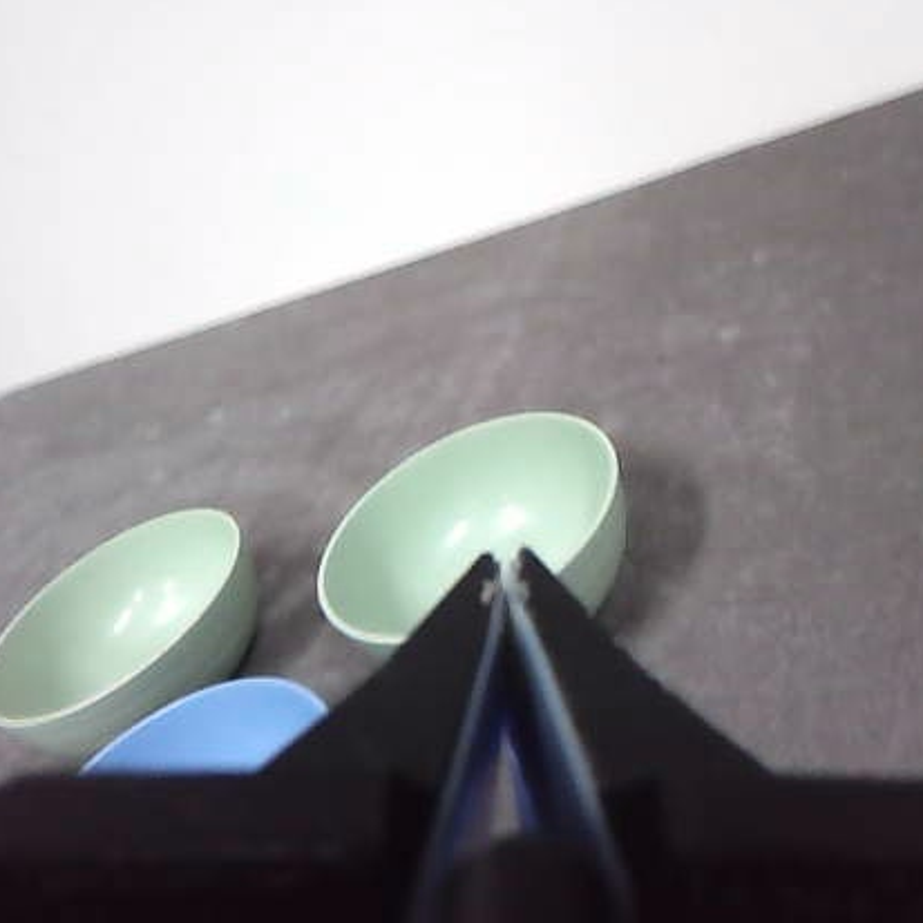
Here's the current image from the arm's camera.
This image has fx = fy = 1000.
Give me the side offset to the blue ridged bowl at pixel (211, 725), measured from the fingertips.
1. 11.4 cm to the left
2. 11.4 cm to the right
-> 1
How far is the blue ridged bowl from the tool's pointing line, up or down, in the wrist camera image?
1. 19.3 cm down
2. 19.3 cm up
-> 1
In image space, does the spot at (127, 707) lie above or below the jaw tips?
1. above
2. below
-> 2
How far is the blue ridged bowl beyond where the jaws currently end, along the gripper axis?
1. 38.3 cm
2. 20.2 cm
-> 2
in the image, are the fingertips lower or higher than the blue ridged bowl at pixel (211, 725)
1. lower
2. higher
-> 2
